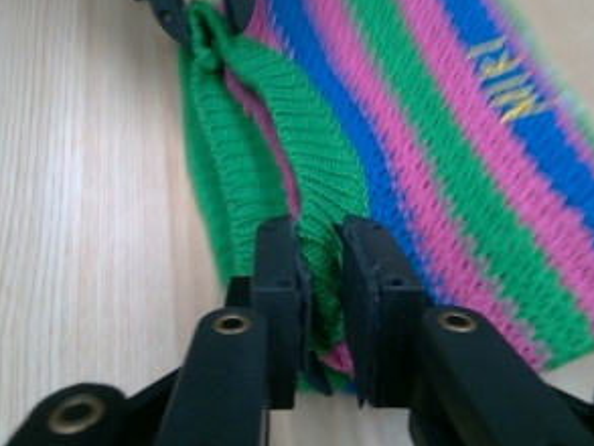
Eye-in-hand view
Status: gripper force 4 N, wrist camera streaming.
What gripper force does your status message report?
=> The status message reports a gripper force of 4 N.
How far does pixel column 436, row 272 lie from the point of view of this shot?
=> I'd estimate 12.1 cm.
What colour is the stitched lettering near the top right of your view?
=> The stitched lettering is yellow.
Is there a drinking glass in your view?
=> No, there isn't.
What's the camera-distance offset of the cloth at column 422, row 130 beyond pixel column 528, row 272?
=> Roughly 3.6 cm.
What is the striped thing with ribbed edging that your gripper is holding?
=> A knitted item
